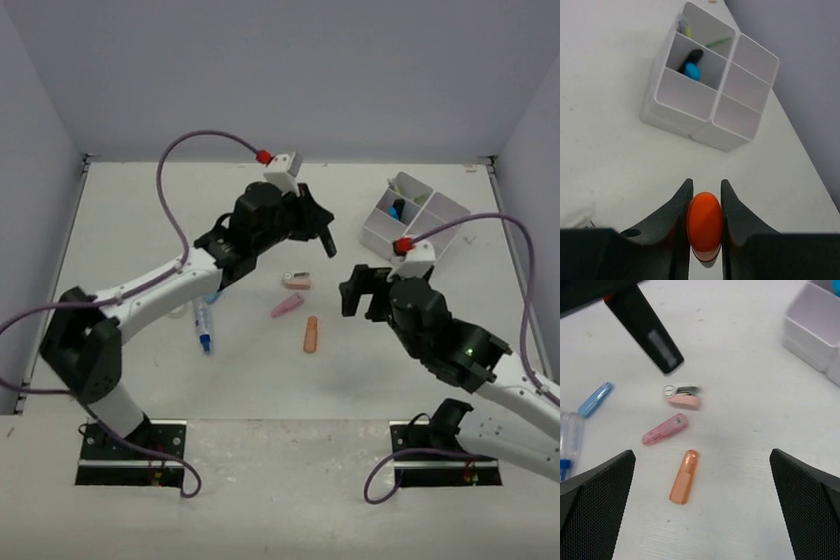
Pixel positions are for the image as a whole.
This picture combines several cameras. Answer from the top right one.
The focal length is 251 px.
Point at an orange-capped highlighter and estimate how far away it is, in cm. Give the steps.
Pixel: (704, 221)
Endpoints: (704, 191), (704, 262)
Apparent size = 262 - 191 = 71 px
Actual size ≈ 3.2 cm
Depth = focal length · actual size / apparent size = 251 · 3.2 / 71 = 11.3 cm
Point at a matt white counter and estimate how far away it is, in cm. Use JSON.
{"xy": [575, 141], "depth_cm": 34.4}
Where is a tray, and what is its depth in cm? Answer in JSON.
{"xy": [682, 105], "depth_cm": 39.6}
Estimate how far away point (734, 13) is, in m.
0.700
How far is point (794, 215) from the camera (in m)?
0.544
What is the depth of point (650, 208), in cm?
37.4
